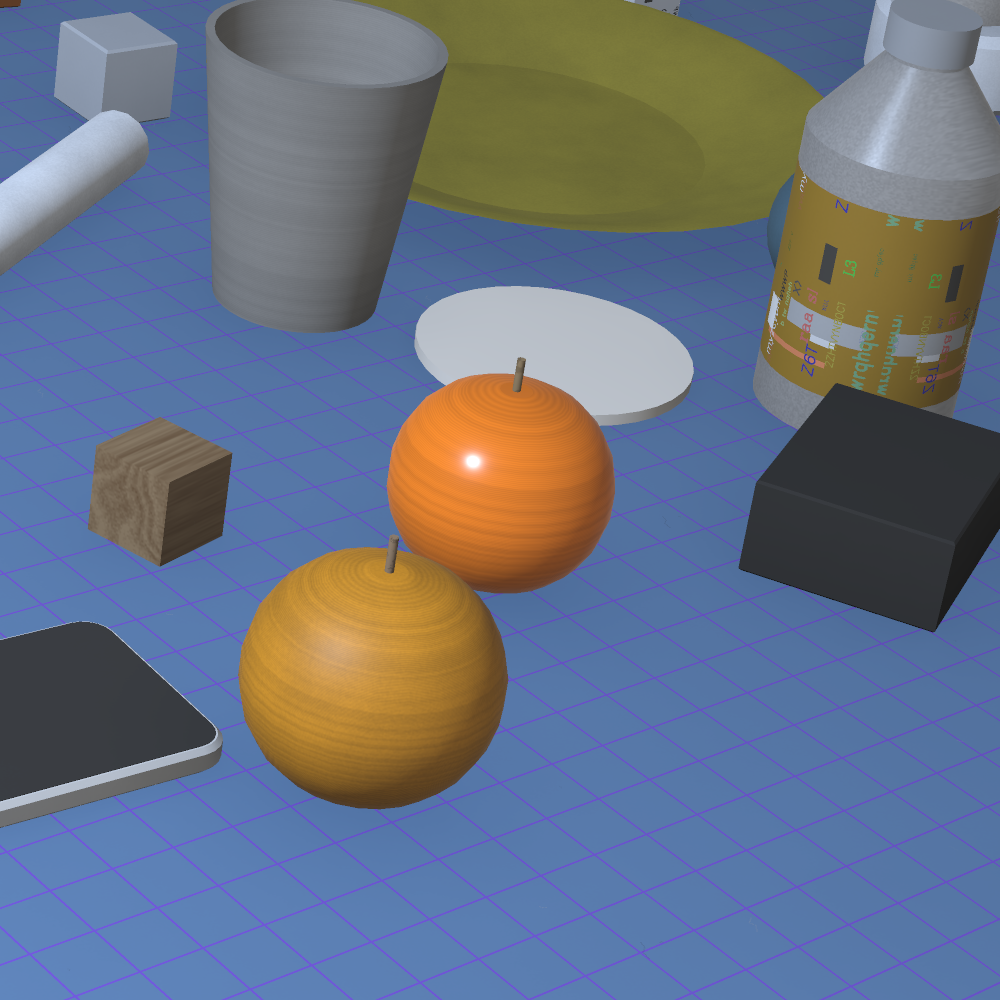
From where the picture was taken, the cube @ (159, 491) is about 997 mm away.
When the surface at (110, 464) and the coaster @ (559, 348) are compared by distance to the camera, the closer is the surface at (110, 464).
From where the picture was taken, the plate @ (603, 117) is about 1351 mm away.
The camera is separated from the box @ (877, 507) by 1036 mm.
The camera is separated from the surface at (607, 30) by 1405 mm.
